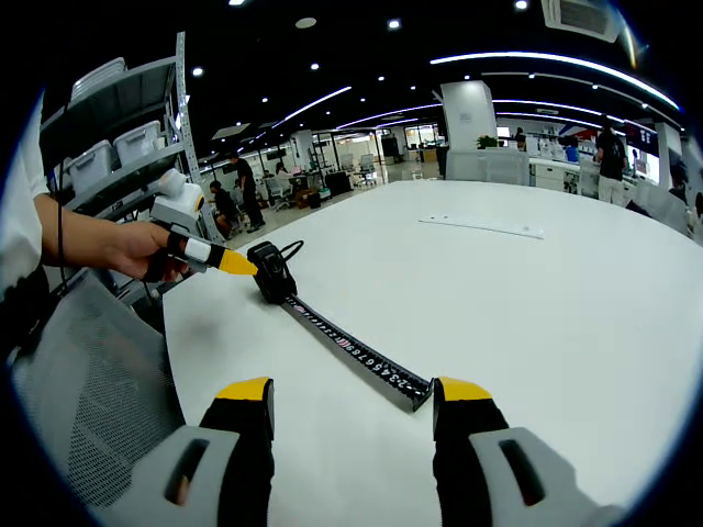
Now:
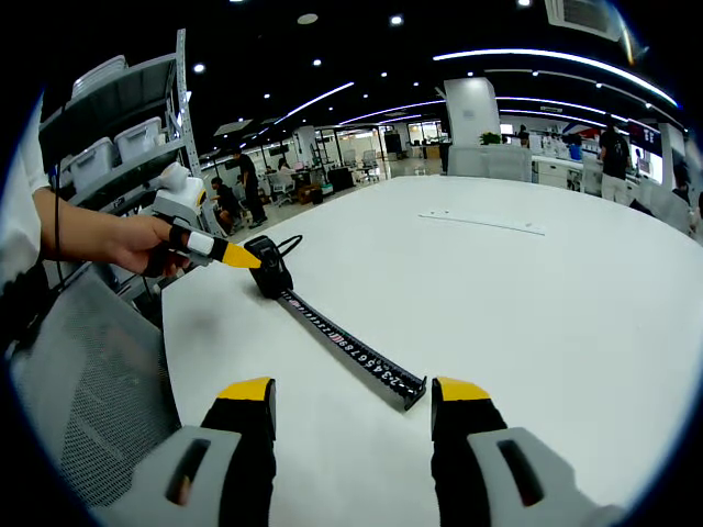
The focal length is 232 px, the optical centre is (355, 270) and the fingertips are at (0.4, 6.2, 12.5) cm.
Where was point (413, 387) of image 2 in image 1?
[420, 388]
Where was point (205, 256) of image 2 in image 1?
[203, 263]
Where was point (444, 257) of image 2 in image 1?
[444, 262]
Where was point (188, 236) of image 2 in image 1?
[185, 243]
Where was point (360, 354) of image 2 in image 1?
[367, 358]
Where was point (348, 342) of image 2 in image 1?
[355, 346]
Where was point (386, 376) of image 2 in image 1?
[393, 378]
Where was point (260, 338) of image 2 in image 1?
[264, 343]
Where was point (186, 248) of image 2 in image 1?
[183, 255]
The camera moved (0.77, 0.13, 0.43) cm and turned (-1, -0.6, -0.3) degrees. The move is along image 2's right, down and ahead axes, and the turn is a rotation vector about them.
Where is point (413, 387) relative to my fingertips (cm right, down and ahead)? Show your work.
In image 1: (420, 388)
Lens distortion: too large to triangulate
Estimated depth: about 15.6 cm
Right of the camera: about 4.4 cm
Down from the camera: about 8.8 cm
Offset = (right, down, depth) - fingertips = (4.4, 8.8, 15.6) - (0.4, 6.2, 12.5) = (4.0, 2.6, 3.1) cm
Between the fingers? no
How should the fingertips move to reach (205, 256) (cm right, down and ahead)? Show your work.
In image 1: (203, 263)
Lens distortion: too large to triangulate
Estimated depth: about 25.0 cm
Right of the camera: about -19.0 cm
Down from the camera: about -1.8 cm
Offset = (right, down, depth) - fingertips = (-19.0, -1.8, 25.0) - (0.4, 6.2, 12.5) = (-19.4, -8.0, 12.5) cm
Between the fingers? no
